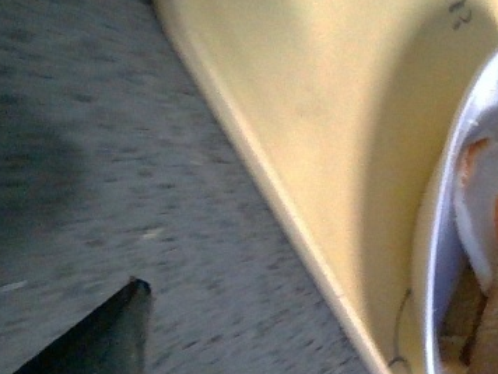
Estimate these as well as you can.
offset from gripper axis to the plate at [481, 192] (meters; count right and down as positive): (+0.07, +0.06)
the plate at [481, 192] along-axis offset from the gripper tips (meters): 0.14
